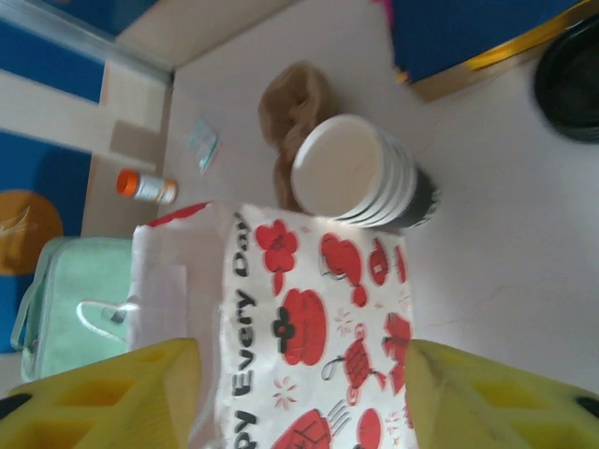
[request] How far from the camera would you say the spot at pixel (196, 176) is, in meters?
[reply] It's 0.737 m away.
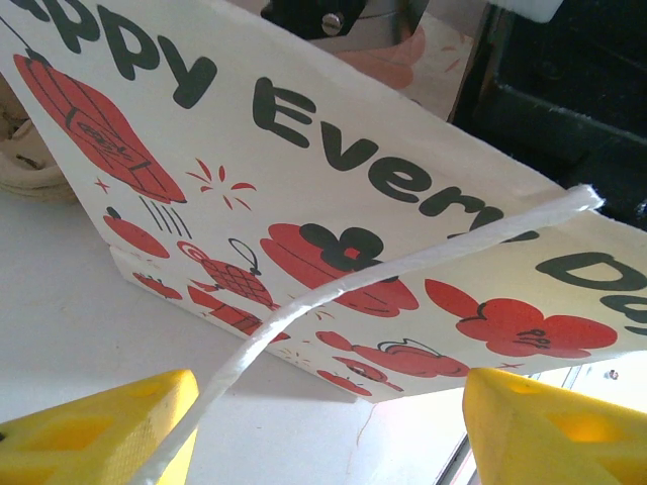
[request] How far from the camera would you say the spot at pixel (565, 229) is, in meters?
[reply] It's 0.079 m away.
